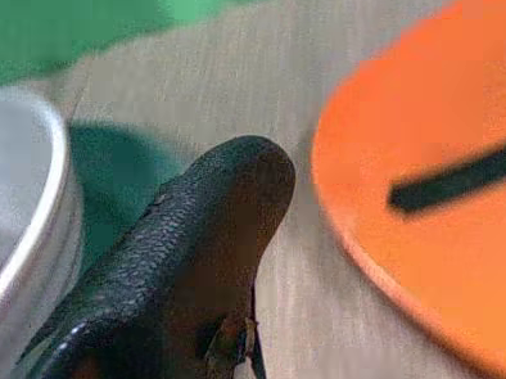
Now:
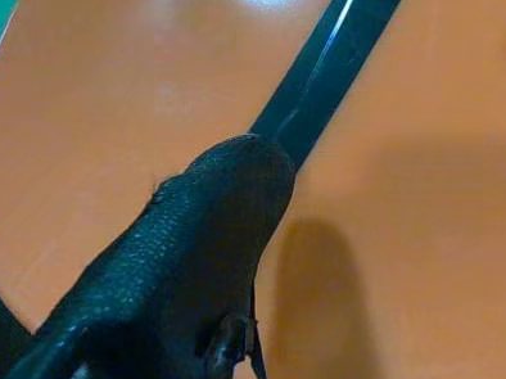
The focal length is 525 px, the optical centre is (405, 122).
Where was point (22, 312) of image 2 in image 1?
hidden
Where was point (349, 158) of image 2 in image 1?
[452, 235]
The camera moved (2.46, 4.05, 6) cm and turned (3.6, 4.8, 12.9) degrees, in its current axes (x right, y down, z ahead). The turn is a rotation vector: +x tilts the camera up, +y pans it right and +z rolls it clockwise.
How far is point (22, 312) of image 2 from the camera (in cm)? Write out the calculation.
Same point in image 1: hidden, so can't triangulate
Estimated depth ~ 11.6 cm
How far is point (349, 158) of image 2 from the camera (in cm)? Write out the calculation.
Same point in image 1: (452, 235)
Lens distortion: small
Corrected for the turn = (452, 235) rotated by (-3.6, -4.8, -12.9) degrees = (437, 260)
Disparity in y = 260 - 158 = 102 px
Pixels from centre = 260 - 122 = 138 px
Depth = (focal length * move down - pixels from centre * move ahead) / disparity = (525 * 4.05 - 138 * 6) / 102 = (2126.25 - 828) / 102 = 1298.25 / 102 = 12.7 cm
